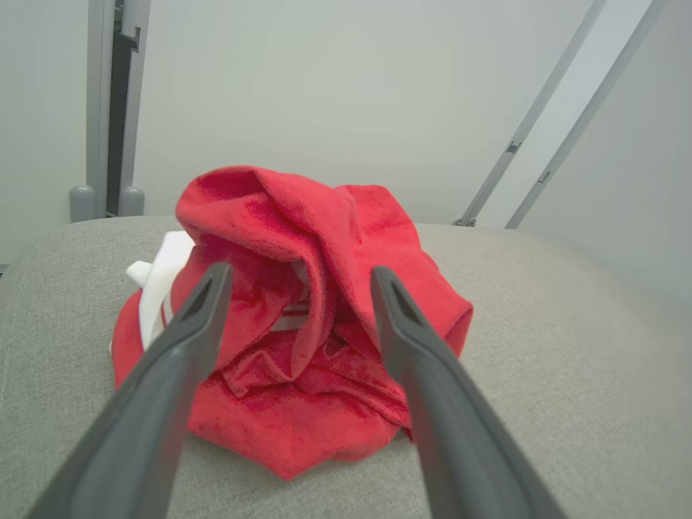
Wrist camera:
what is distance of the surface at (278, 272) to the camera
158 millimetres or so.
what is distance of the clothing seen at (306, 339) to the camera
152 millimetres or so.
what is distance of the surface at (625, 334) to the camera
480 millimetres or so.
what is distance of the surface at (135, 153) to the camera
557 millimetres or so.
what is distance of the surface at (220, 69) to the camera
558 millimetres or so.
what is distance of the surface at (490, 55) to the camera
882 millimetres or so.
